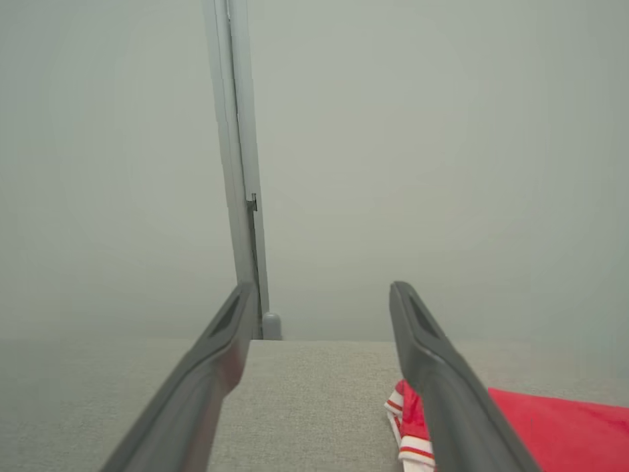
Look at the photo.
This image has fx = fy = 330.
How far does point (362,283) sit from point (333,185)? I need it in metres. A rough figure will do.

Close to 0.21 metres.

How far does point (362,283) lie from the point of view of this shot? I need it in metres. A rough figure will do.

The depth is 0.68 metres.

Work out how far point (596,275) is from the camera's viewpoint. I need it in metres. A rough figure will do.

The depth is 0.63 metres.

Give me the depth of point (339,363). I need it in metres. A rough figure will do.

About 0.35 metres.

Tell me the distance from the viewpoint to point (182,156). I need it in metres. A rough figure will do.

0.64 metres from the camera.

